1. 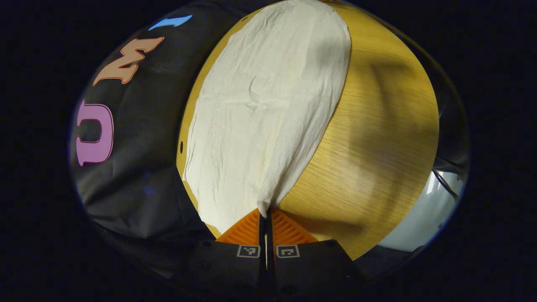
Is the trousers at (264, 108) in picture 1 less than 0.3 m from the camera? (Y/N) Y
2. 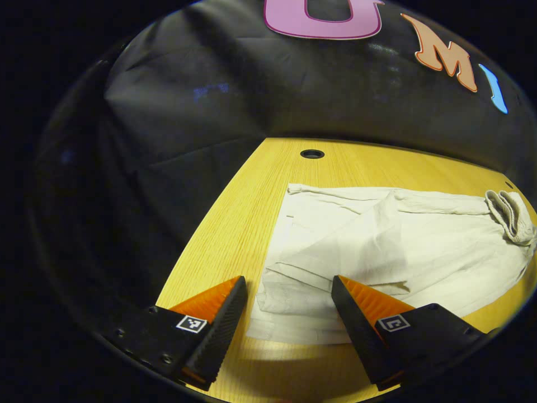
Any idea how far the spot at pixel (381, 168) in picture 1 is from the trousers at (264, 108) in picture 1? approx 0.136 m
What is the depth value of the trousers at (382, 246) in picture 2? Estimated at 0.150 m.
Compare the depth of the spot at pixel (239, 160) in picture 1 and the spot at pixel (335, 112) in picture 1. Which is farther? Looks like the spot at pixel (239, 160) in picture 1.
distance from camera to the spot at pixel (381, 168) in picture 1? Somewhere near 0.073 m.
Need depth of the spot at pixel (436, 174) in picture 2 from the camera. It's roughly 0.273 m from the lens.
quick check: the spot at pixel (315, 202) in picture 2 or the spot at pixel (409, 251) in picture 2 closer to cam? The spot at pixel (409, 251) in picture 2.
